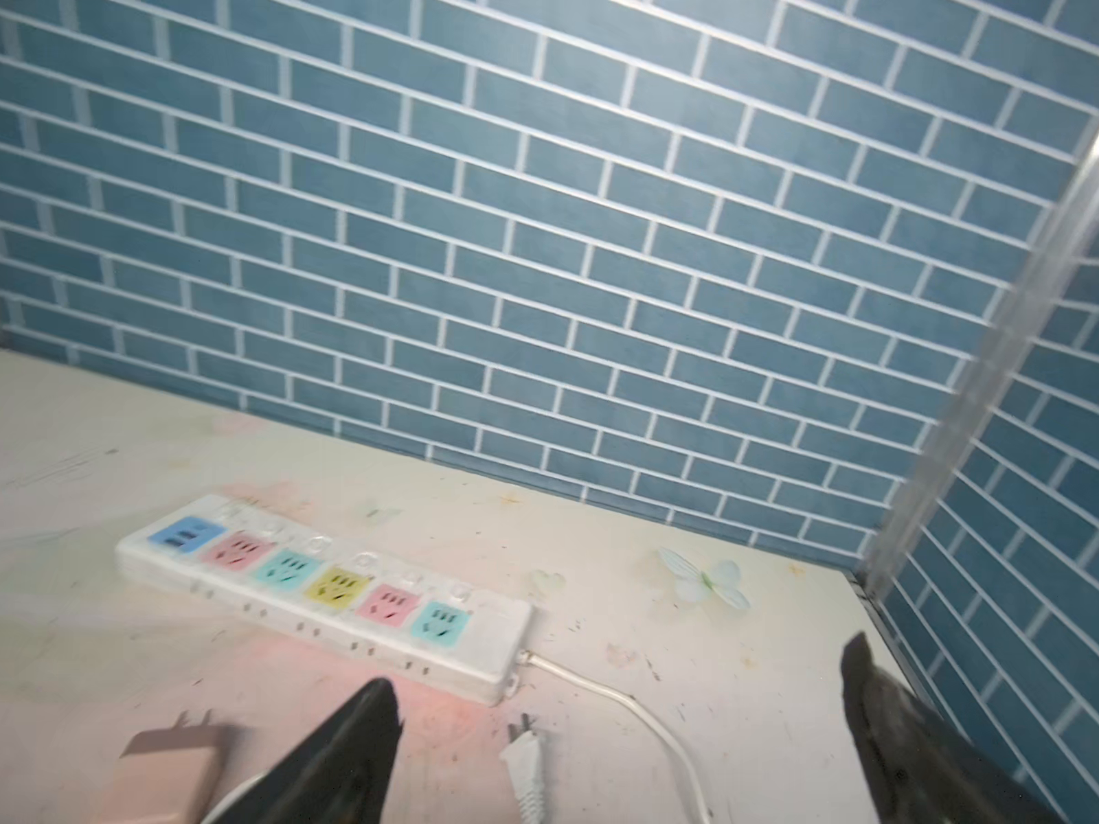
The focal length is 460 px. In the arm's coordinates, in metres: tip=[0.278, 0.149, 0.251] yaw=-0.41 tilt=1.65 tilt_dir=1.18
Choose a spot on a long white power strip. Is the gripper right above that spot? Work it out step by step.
Long white power strip: pixel (492, 643)
Spot straight below the gripper: below the picture
Gap right in the picture ≈ -0.049 m
Gap up in the picture ≈ 0.202 m
Picture right, in the arm's axes = (cos(yaw), sin(yaw)) = (cos(-0.41), sin(-0.41)) = (0.917, -0.399)
Picture up, in the arm's axes = (-sin(yaw), cos(yaw)) = (0.399, 0.917)
Move = gap right × picture right + gap up × picture up = -0.049 × (0.917, -0.399) + 0.202 × (0.399, 0.917) = (0.036, 0.205) m
Goal = tip + move = (0.278, 0.149) + (0.036, 0.205) = (0.314, 0.354) m
Length of the move = √(0.036² + 0.205²) = 0.208 m
Lined up (within 0.02 m)? 0.208 ≥ 0.02, so no
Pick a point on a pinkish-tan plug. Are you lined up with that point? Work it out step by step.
Pinkish-tan plug: pixel (170, 770)
Spot straight below the gripper: below the picture
Gap right in the picture ≈ -0.193 m
Gap up in the picture ≈ 0.094 m
Picture right, in the arm's axes = (cos(yaw), sin(yaw)) = (cos(-0.41), sin(-0.41)) = (0.917, -0.399)
Picture up, in the arm's axes = (-sin(yaw), cos(yaw)) = (0.399, 0.917)
Move = gap right × picture right + gap up × picture up = -0.193 × (0.917, -0.399) + 0.094 × (0.399, 0.917) = (-0.139, 0.163) m
Goal = tip + move = (0.278, 0.149) + (-0.139, 0.163) = (0.139, 0.312) m
Length of the move = √((-0.139)² + 0.163²) = 0.214 m
Lined up (within 0.02 m)? 0.214 ≥ 0.02, so no
